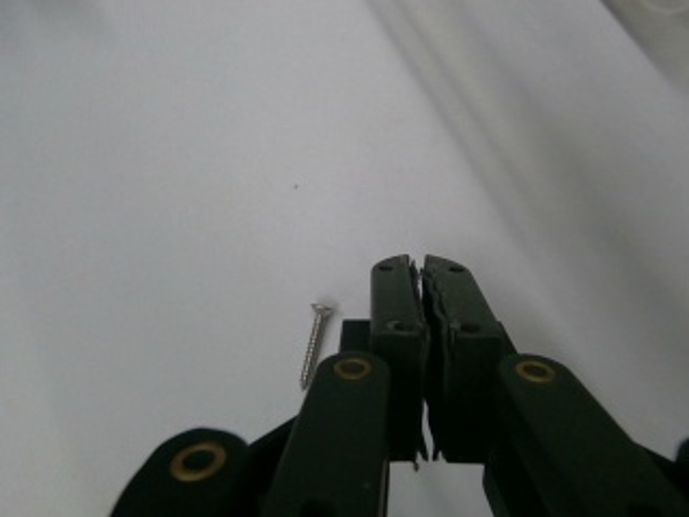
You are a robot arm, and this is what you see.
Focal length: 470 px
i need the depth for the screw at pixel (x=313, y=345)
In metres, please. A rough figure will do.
Approx. 0.14 m
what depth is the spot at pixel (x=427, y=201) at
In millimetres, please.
Approx. 140 mm
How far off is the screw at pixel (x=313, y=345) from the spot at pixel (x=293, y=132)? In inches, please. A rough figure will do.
Approx. 3 in
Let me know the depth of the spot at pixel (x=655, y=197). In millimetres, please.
Approx. 129 mm
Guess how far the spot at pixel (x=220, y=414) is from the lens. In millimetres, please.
Approx. 138 mm
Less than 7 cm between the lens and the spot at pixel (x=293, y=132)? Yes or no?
No
